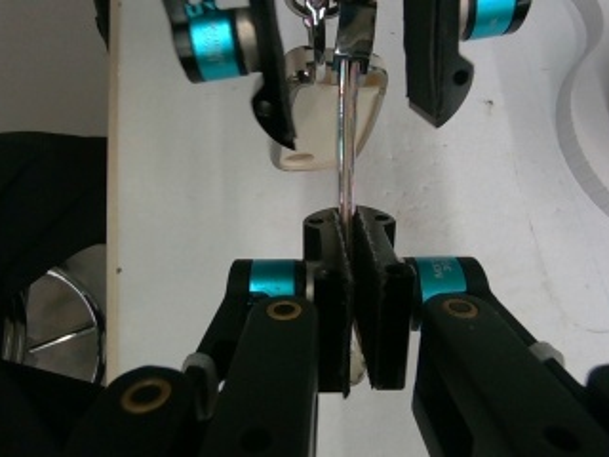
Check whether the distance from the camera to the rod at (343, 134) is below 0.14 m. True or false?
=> True.
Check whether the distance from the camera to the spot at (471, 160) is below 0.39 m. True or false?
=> True.
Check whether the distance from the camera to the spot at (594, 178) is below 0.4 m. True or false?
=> True.
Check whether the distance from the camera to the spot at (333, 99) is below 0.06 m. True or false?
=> False.
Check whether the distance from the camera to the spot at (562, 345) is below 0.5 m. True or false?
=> True.
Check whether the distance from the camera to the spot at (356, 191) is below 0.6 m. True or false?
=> True.
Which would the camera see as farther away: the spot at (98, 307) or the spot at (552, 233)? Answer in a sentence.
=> The spot at (98, 307) is further away.
